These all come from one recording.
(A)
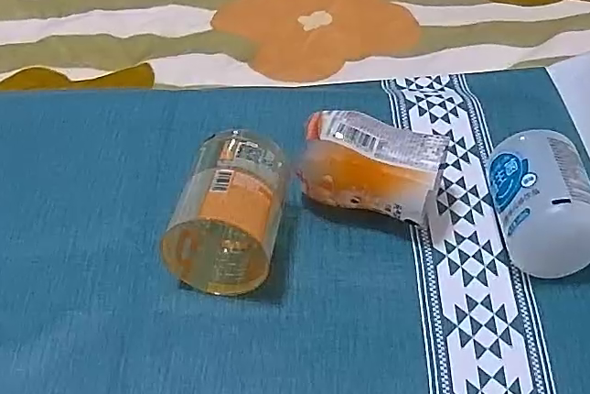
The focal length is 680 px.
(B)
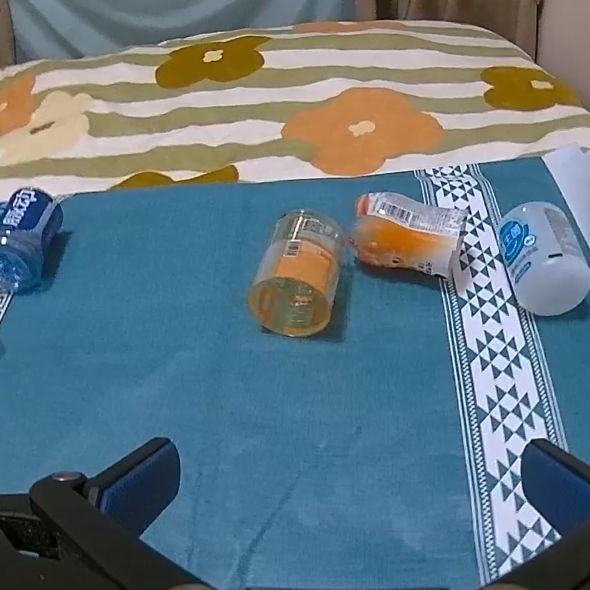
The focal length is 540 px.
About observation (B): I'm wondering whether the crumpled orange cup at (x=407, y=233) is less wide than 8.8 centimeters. yep
